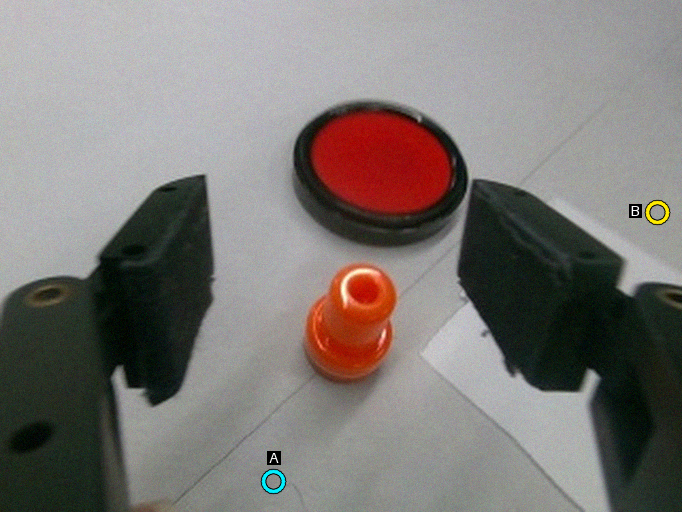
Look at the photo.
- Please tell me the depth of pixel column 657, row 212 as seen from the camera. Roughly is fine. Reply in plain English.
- Seen from the camera, pixel column 657, row 212 lies at a depth of 21 cm.
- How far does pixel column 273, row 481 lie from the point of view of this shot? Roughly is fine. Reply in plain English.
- Pixel column 273, row 481 lies at roughly 13 cm from the camera.
